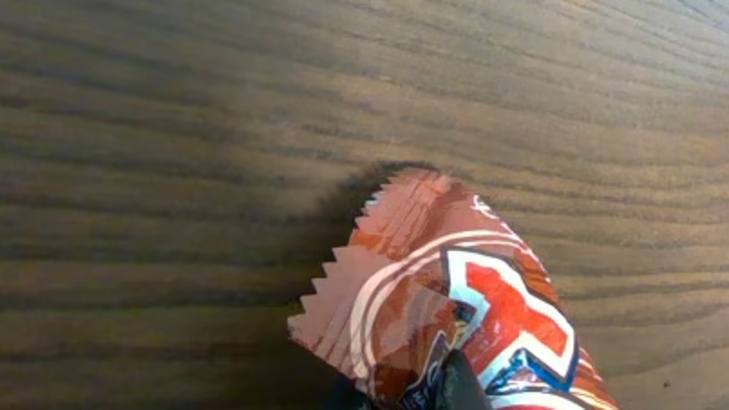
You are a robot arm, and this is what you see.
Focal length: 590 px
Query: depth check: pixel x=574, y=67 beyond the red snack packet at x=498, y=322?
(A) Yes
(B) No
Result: (A) Yes
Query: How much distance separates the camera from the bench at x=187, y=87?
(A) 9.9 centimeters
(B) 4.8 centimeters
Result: (A) 9.9 centimeters
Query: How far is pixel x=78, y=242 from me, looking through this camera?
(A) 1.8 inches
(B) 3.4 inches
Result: (B) 3.4 inches
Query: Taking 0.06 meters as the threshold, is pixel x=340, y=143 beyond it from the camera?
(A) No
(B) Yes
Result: (B) Yes
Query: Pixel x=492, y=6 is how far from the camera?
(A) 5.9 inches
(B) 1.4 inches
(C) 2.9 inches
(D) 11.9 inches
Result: (A) 5.9 inches
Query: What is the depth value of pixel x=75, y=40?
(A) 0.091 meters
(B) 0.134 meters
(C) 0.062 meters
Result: (A) 0.091 meters
